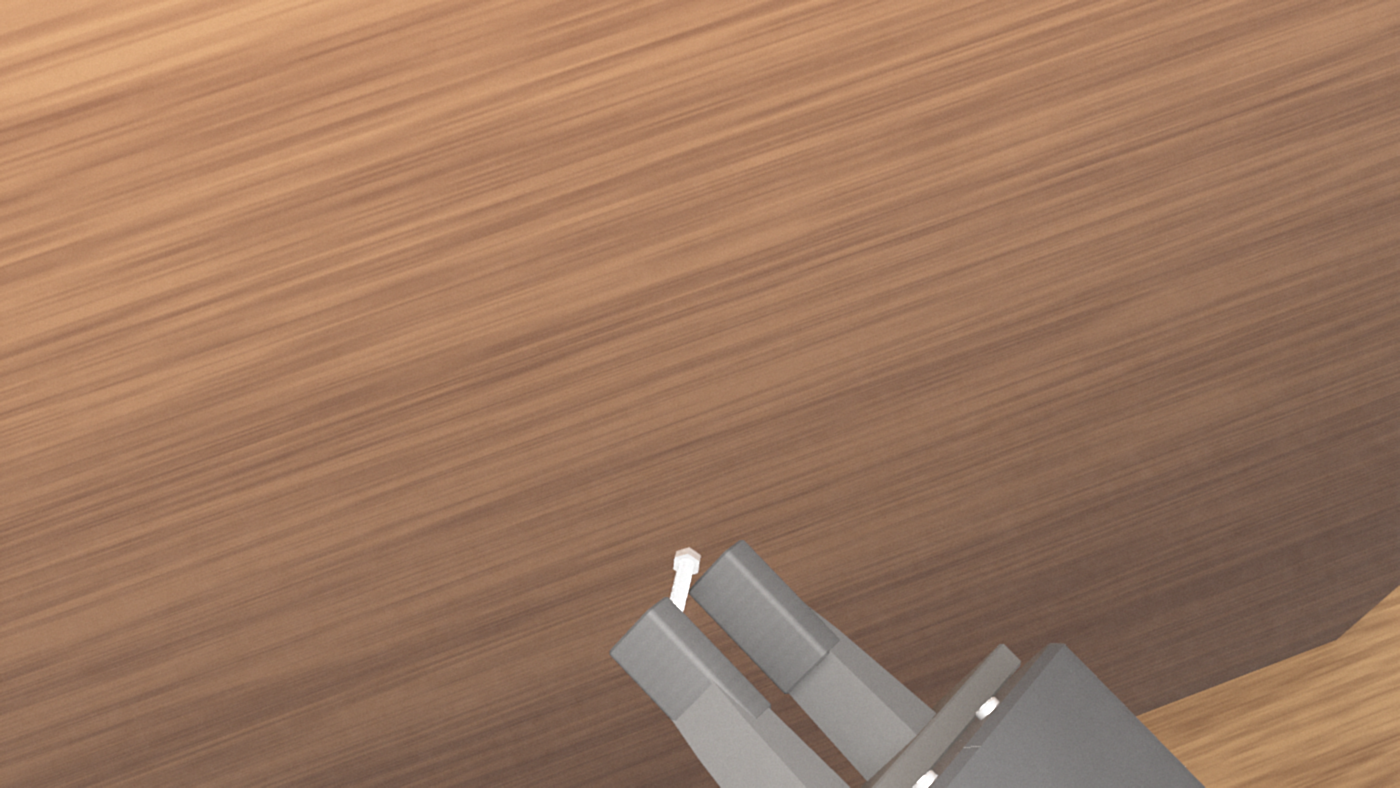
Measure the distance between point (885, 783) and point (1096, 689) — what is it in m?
0.056

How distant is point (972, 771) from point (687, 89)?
13.9 cm

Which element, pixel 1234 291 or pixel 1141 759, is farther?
pixel 1234 291

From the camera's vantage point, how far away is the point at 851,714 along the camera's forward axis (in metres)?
0.433

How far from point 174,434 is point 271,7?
0.535ft

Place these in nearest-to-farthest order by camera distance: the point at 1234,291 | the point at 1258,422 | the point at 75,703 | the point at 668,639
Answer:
the point at 668,639 < the point at 75,703 < the point at 1234,291 < the point at 1258,422

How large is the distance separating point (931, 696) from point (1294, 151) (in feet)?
1.999

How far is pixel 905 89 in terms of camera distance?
470 millimetres

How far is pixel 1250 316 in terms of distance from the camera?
72.7 cm

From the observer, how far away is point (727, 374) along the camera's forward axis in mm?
592

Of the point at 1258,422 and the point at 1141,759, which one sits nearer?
the point at 1141,759

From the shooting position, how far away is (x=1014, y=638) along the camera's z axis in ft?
3.605

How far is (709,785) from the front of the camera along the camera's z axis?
3.814ft

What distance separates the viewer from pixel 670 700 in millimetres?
408

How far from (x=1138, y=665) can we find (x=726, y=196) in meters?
0.902

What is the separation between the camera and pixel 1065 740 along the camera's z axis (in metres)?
0.418

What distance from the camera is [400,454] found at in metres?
0.557

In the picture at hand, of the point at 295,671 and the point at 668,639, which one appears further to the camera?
the point at 295,671

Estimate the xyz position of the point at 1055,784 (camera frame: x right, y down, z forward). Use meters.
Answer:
(0.064, 0.070, 0.406)

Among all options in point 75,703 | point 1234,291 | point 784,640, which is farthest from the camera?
point 1234,291

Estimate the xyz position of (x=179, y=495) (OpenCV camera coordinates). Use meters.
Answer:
(-0.121, 0.024, 0.529)

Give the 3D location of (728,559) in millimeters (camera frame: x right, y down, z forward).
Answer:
(5, 32, 434)

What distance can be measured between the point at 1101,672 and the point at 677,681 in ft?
3.054
